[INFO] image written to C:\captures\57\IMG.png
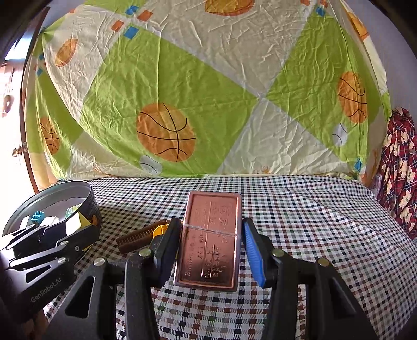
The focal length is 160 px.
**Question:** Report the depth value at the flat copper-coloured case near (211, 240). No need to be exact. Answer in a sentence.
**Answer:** From the viewpoint of this photo, the flat copper-coloured case near (211, 240) is 4 inches away.

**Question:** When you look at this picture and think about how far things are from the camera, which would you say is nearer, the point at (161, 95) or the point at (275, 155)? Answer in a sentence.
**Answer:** Between the point at (161, 95) and the point at (275, 155), the one more in the foreground is the point at (161, 95).

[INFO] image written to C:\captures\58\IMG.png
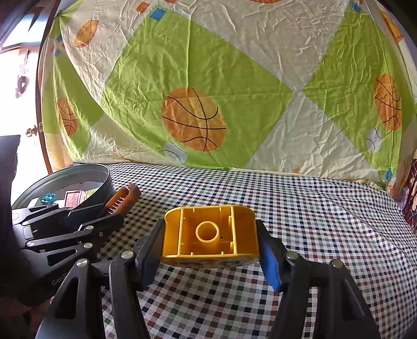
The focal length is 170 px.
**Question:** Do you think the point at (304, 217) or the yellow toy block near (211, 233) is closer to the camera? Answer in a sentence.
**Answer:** Between the yellow toy block near (211, 233) and the point at (304, 217), the nearer to the camera turns out to be the yellow toy block near (211, 233).

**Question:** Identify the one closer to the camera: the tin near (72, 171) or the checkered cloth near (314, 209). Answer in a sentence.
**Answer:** Between the checkered cloth near (314, 209) and the tin near (72, 171), the nearer to the camera turns out to be the checkered cloth.

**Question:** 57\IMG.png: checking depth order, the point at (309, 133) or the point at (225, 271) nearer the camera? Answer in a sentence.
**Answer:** From the camera's viewpoint, the closer of the point at (309, 133) and the point at (225, 271) is the point at (225, 271).

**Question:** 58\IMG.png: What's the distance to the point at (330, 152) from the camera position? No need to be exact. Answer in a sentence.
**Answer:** The distance between the camera and the point at (330, 152) comes out to 13 inches.

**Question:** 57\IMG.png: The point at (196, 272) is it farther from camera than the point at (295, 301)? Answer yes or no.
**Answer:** Yes.

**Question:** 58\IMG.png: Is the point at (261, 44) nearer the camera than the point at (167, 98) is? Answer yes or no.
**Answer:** Yes.

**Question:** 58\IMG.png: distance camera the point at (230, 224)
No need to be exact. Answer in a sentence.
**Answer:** Seen from the camera, the point at (230, 224) lies at a depth of 4 inches.

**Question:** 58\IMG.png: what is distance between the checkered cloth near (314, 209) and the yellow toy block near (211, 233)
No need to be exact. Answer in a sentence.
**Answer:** A string stretched from the checkered cloth near (314, 209) to the yellow toy block near (211, 233) would measure 10 inches.

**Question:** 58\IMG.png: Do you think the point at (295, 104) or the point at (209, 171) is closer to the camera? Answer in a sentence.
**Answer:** Weighing the point at (295, 104) against the point at (209, 171) for camera distance, the nearer is the point at (295, 104).

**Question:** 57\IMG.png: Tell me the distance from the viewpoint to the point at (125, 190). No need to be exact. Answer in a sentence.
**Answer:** The point at (125, 190) lies at roughly 15 inches from the camera.

